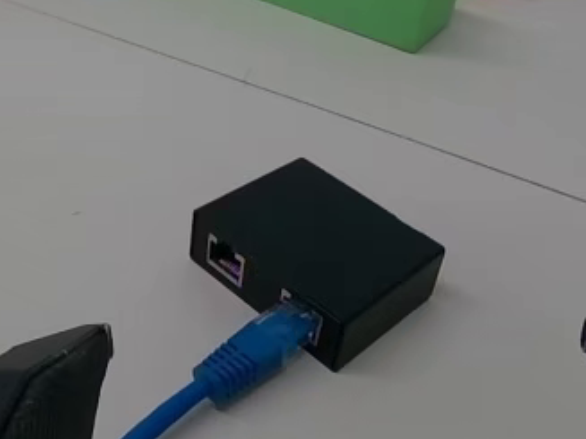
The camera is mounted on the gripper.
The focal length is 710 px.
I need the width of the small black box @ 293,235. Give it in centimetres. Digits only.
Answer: 5.8
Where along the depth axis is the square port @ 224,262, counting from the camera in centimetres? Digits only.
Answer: 18.9
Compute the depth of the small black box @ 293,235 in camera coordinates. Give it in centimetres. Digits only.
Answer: 18.8
